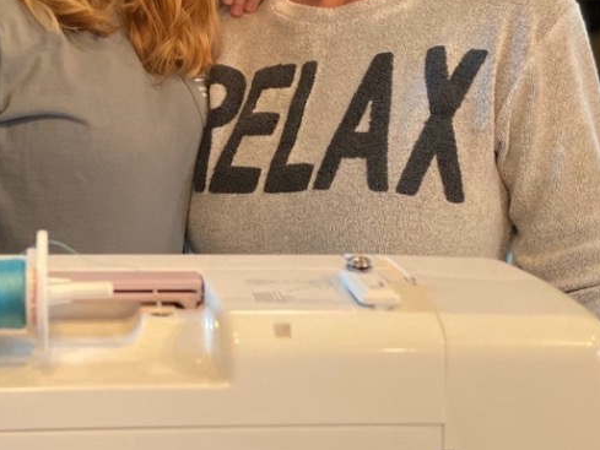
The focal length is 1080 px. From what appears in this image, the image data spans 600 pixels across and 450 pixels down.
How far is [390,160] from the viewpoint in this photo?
989 mm

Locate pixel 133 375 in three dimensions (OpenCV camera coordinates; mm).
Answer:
(-95, 86, 611)

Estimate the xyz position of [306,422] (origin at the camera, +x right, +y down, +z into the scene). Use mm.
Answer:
(3, 112, 622)

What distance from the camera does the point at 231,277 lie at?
0.67 meters

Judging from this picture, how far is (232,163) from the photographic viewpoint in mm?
1011

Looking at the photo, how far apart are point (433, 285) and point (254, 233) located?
1.14 ft

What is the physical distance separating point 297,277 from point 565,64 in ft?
1.34

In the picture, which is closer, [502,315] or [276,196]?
[502,315]

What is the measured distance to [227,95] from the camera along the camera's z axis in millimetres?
1022

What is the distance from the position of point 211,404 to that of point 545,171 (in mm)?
470

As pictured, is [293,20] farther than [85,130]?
Yes

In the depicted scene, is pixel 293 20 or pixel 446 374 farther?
pixel 293 20

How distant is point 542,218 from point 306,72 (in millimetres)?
253

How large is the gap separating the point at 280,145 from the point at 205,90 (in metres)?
0.09

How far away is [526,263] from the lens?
0.98 m

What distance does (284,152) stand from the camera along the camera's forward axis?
1.01 metres

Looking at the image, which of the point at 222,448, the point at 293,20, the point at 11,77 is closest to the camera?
the point at 222,448

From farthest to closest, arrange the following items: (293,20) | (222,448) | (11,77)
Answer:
(293,20), (11,77), (222,448)

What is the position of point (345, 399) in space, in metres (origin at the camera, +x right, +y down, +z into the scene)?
(0.03, 0.10, 0.62)

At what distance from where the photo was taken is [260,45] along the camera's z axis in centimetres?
104

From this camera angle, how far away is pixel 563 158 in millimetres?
962

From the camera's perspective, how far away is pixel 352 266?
0.68 metres

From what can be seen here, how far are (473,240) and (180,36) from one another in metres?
0.32
